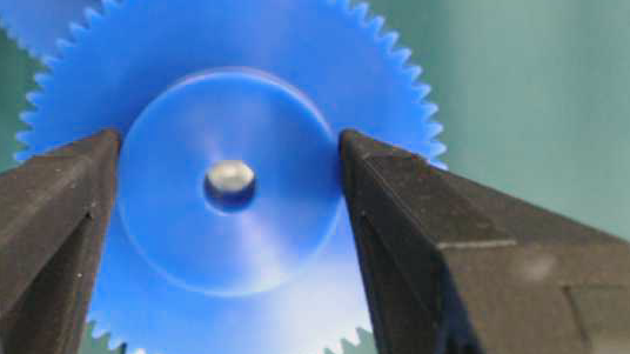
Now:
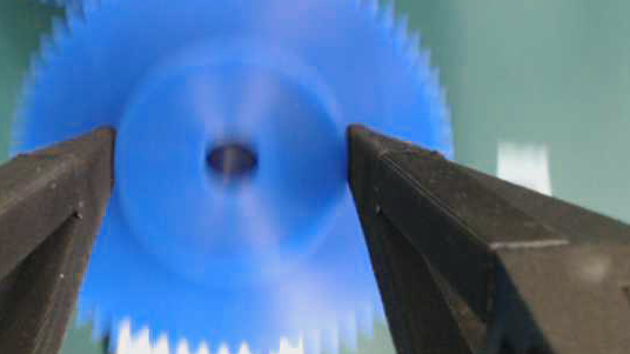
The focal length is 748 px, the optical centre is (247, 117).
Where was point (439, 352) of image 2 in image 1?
on the gripper
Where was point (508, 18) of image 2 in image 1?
hidden
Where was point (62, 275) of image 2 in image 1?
moved
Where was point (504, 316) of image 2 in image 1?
on the gripper
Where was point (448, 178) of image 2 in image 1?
on the gripper
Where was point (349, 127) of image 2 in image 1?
moved
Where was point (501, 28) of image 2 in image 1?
hidden
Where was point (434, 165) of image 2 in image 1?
on the gripper
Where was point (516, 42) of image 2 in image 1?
hidden
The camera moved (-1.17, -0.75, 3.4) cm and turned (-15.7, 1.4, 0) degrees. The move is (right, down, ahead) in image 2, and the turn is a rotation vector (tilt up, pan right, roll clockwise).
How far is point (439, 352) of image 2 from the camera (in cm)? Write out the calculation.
Same point in image 1: it moves with the camera, so can't triangulate
Estimated depth ≈ 12.5 cm
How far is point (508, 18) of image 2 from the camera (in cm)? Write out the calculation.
Same point in image 1: hidden, so can't triangulate
Estimated depth ≈ 24.0 cm
